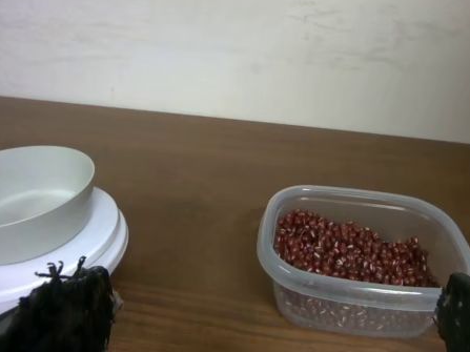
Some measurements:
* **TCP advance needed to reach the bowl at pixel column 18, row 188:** 20 cm.
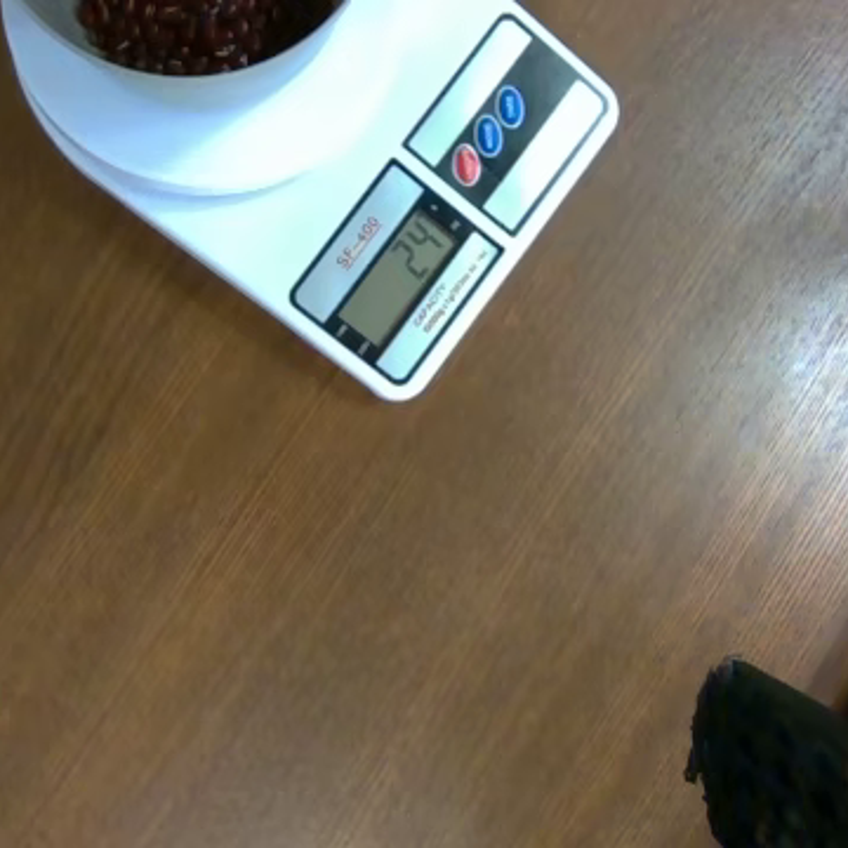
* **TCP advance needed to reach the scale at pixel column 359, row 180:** 23 cm.
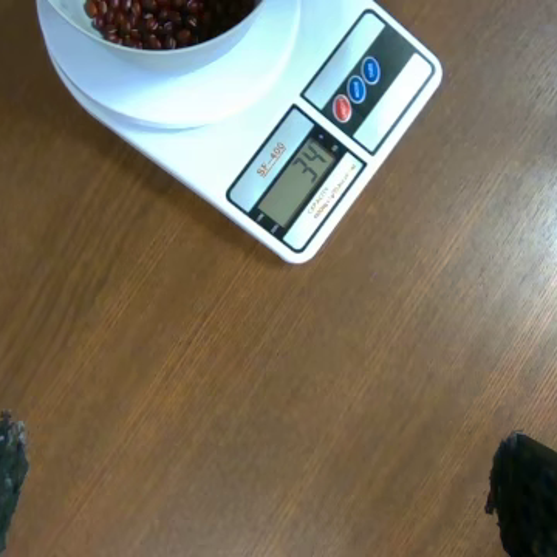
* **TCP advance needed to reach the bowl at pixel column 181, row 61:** 19 cm.
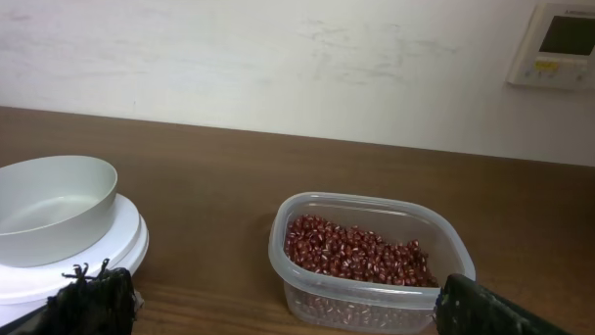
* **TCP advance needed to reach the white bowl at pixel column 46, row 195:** 20 cm.
